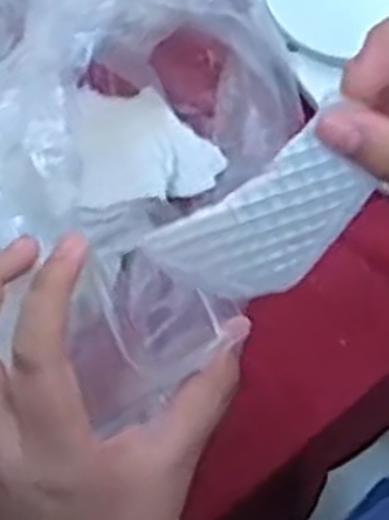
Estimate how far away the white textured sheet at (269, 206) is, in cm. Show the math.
Edges: (145, 255), (342, 103)
True size ≈ 8.1 cm
Size in pixels = √((342 - 145)² + (255 - 103)²) = 249 px
Focal length ≈ 970 px
Distance from the camera = focal length × true size / size in pixels = 970 × 8.1 / 249 = 31.6 cm
